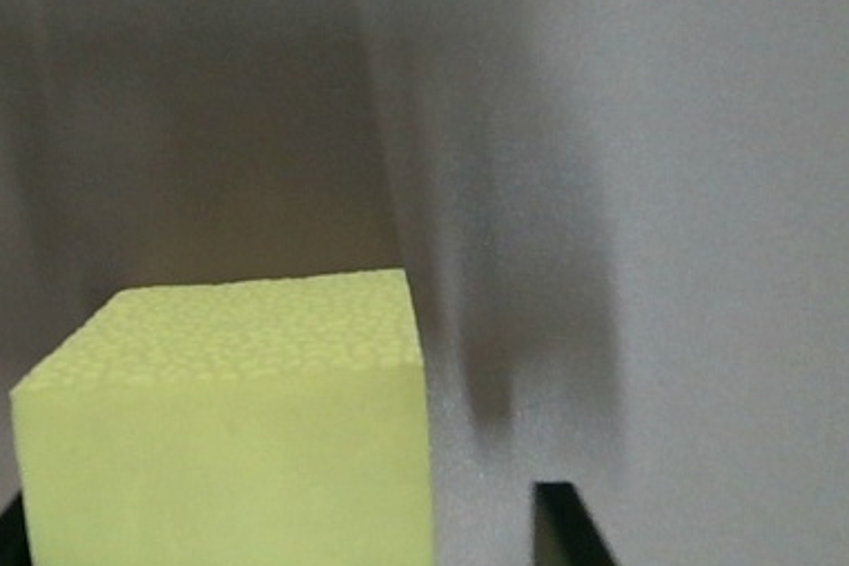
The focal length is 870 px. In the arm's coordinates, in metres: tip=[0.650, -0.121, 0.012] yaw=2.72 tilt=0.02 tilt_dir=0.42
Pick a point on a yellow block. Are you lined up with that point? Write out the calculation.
Yellow block: at (230, 506)
Where the gripper would land: (299, 502)
Error right in the picture ≈ -0.005 m
Error up in the picture ≈ 0.024 m
Picture right, in the arm's axes = (cos(yaw), sin(yaw)) = (cos(2.72), sin(2.72)) = (-0.912, 0.409)
Picture up, in the arm's axes = (-sin(yaw), cos(yaw)) = (-0.409, -0.912)
Move = error right × picture right + error up × picture up = -0.005 × (-0.912, 0.409) + 0.024 × (-0.409, -0.912) = (-0.005, -0.024) m
New position = tip + move = (0.650, -0.121) + (-0.005, -0.024) = (0.645, -0.145) m
Length of the move = √((-0.005)² + (-0.024)²) = 0.025 m
Lined up (within 0.02 m)? 0.025 ≥ 0.02, so no
